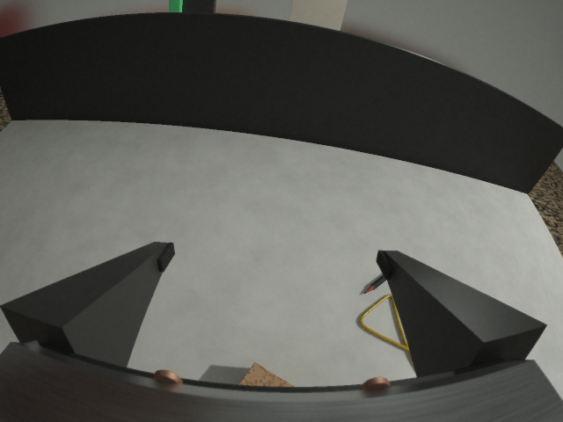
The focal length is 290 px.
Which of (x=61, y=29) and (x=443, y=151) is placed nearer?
(x=61, y=29)

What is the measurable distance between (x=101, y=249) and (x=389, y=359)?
495mm

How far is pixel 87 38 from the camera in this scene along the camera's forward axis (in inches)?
19.20

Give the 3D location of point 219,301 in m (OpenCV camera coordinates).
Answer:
(-0.091, 0.132, 0.402)

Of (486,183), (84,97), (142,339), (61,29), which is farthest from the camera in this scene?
(486,183)

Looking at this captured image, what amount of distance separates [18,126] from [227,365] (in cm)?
92.9

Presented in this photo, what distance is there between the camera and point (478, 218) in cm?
63.0

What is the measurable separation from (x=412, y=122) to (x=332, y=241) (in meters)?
0.39

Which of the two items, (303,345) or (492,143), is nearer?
(303,345)

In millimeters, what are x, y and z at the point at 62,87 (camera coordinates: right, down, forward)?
(-597, -338, 576)

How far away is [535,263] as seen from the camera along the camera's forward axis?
0.56 metres

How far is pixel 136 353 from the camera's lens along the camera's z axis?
32.4 centimetres

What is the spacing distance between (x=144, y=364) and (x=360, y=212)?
0.47 meters

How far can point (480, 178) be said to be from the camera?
763 mm

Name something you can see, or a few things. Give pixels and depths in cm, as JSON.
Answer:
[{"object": "pen", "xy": [376, 284], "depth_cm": 44.9}]

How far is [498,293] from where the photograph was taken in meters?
0.48

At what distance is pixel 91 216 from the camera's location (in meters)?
0.46

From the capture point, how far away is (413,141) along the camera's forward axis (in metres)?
0.69
